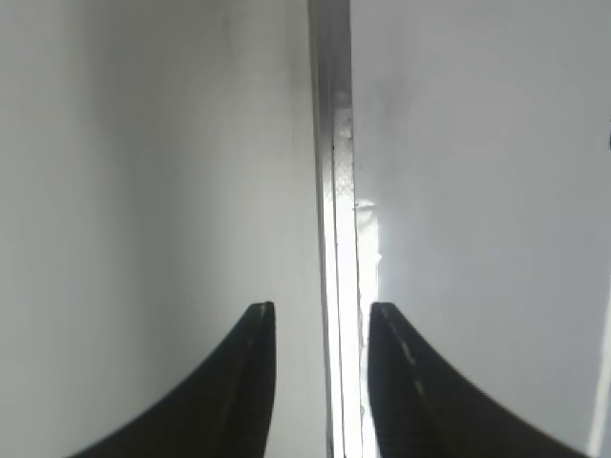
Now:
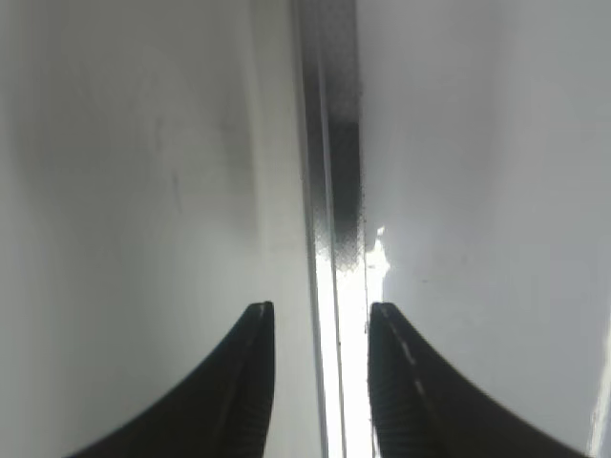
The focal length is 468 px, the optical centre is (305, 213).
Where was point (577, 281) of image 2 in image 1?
[496, 115]
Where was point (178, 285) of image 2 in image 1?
[223, 109]
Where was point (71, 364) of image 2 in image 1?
[147, 166]
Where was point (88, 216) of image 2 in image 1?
[166, 55]
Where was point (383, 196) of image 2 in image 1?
[363, 47]
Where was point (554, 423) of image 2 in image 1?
[485, 227]
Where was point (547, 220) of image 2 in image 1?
[474, 68]
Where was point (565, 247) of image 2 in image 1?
[487, 88]
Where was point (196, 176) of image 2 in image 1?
[238, 29]
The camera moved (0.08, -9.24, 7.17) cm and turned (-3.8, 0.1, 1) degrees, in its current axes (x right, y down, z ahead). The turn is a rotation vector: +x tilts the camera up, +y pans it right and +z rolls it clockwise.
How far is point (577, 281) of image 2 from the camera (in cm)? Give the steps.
Same point in image 1: (496, 115)
Lens distortion: small
Without the rotation = (496, 115) rotated by (3.8, -0.1, -1) degrees = (496, 79)
Disparity in y = 79 - 281 = -202 px
Pixels from centre = 79 - 213 = -134 px
Depth = (focal length * move down - pixels from centre * move ahead) / disparity = (468 * (-9.24) - (-134) * 7.17) / (-202) = (-4324.32 - (-960.78)) / (-202) = -3363.54 / (-202) = 16.7 cm
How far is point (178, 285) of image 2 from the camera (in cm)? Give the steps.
Same point in image 1: (223, 109)
Lens distortion: small
Without the rotation = (223, 109) rotated by (3.8, -0.1, -1) degrees = (219, 77)
Disparity in y = 77 - 285 = -208 px
Pixels from centre = 77 - 213 = -136 px
Depth = (focal length * move down - pixels from centre * move ahead) / disparity = (468 * (-9.24) - (-136) * 7.17) / (-208) = (-4324.32 - (-975.12)) / (-208) = -3349.2 / (-208) = 16.1 cm
